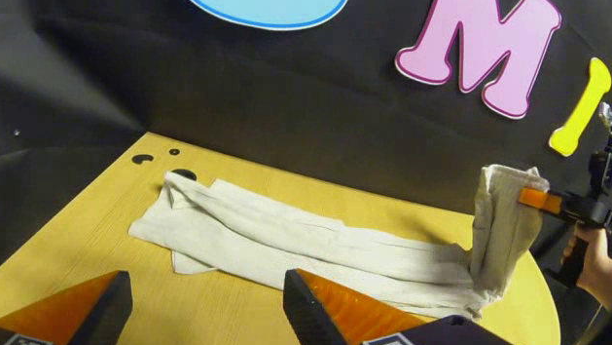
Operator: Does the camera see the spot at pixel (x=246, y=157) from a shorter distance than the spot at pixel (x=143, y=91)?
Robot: no
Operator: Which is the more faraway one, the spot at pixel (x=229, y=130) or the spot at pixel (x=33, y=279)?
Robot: the spot at pixel (x=229, y=130)
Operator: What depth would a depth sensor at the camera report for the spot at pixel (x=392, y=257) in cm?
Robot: 54.5 cm
